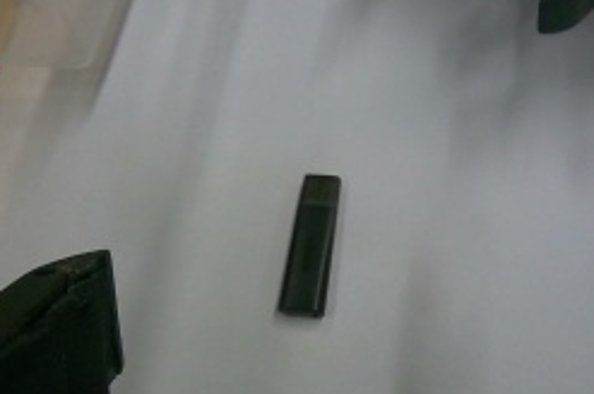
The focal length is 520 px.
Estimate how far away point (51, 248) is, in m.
0.229
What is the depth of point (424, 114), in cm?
23.8
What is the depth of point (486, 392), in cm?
18.9
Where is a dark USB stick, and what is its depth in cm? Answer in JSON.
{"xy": [306, 270], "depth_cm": 20.6}
